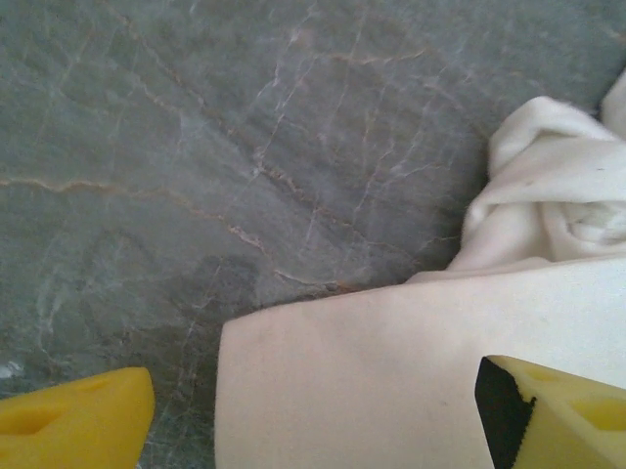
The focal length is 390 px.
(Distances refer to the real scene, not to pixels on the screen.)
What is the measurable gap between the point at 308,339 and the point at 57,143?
4.32 inches

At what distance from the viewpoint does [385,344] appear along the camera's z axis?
0.395 feet

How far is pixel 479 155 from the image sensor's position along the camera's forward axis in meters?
0.17

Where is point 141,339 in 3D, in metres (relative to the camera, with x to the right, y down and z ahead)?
(-0.057, 0.036, 0.131)

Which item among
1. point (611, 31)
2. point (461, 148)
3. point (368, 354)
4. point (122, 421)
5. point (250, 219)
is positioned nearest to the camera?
point (122, 421)

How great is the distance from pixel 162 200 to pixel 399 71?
114 mm

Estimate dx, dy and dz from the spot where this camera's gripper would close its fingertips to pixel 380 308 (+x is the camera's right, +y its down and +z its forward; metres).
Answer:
(0.022, -0.011, 0.030)

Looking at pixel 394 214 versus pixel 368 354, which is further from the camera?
pixel 394 214

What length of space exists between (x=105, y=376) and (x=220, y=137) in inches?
3.66

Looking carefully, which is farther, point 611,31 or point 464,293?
point 611,31

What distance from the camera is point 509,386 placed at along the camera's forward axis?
79 millimetres

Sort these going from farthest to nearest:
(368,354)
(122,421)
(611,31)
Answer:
(611,31) → (368,354) → (122,421)

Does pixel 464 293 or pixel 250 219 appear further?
pixel 250 219

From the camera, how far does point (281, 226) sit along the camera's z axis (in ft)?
0.48

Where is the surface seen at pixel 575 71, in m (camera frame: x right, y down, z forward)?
(0.135, -0.083, 0.192)

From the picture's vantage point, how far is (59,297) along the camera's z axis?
0.415ft

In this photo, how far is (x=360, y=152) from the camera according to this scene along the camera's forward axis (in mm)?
159

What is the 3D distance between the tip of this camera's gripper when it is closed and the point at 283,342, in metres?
0.03

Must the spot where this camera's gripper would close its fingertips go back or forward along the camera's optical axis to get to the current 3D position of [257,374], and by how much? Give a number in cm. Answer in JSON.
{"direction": "forward", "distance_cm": 2.5}

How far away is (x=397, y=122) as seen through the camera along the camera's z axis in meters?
0.17

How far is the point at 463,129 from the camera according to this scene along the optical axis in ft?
0.56

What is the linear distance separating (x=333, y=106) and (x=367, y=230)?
5.3cm

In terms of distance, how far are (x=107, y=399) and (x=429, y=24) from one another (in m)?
0.19

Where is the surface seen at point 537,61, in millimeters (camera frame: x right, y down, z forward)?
(113, -86, 187)

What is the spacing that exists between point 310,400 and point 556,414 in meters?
0.07

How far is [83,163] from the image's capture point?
13.4 centimetres

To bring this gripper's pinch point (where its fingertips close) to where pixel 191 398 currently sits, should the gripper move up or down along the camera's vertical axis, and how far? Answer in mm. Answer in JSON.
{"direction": "down", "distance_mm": 22}
